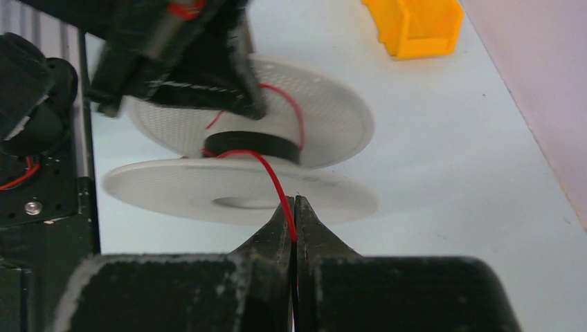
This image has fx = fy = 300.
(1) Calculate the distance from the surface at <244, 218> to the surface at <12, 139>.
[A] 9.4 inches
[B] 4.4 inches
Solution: [A]
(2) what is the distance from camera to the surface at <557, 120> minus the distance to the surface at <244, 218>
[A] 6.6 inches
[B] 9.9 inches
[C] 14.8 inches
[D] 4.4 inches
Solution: [B]
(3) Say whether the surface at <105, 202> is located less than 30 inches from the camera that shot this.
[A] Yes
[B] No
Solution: [A]
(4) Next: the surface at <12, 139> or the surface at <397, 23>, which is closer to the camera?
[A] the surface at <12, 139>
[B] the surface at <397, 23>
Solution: [A]
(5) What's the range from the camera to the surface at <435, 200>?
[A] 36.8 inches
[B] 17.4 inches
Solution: [B]
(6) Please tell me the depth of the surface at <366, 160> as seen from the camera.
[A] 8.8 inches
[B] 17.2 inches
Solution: [B]
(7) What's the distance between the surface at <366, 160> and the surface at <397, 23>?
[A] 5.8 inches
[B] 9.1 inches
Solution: [B]
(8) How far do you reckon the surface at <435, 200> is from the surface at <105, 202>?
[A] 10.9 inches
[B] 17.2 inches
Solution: [B]
